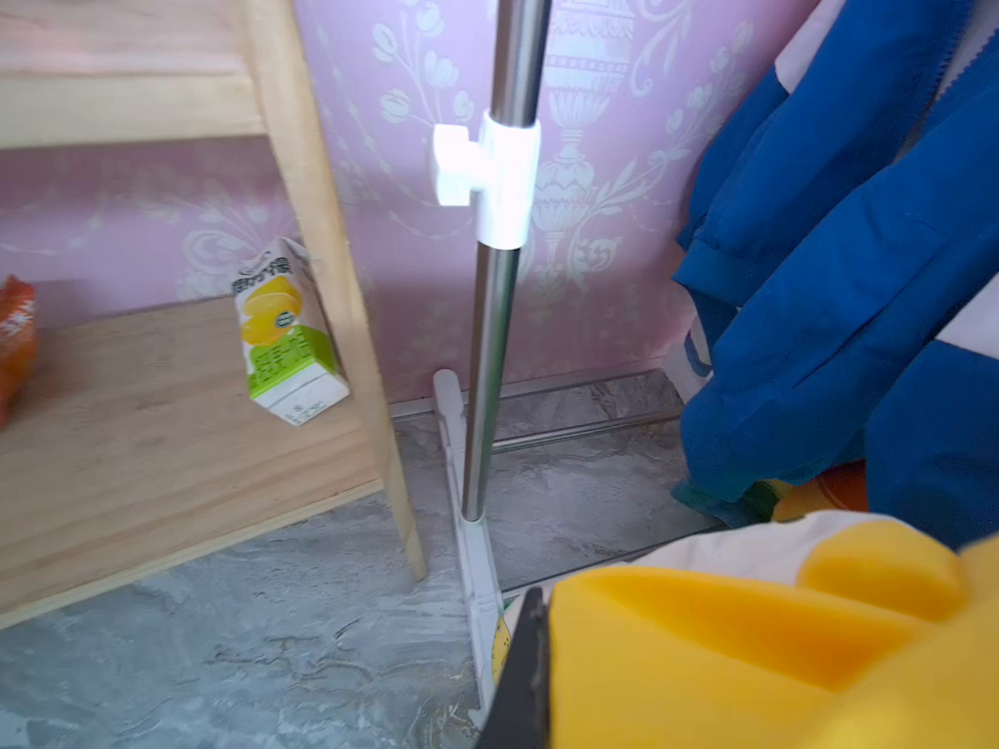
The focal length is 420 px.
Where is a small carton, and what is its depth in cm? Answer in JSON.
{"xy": [298, 383], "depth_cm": 26.1}
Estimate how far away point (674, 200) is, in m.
0.499
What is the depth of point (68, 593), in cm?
21.7
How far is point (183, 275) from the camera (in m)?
0.369
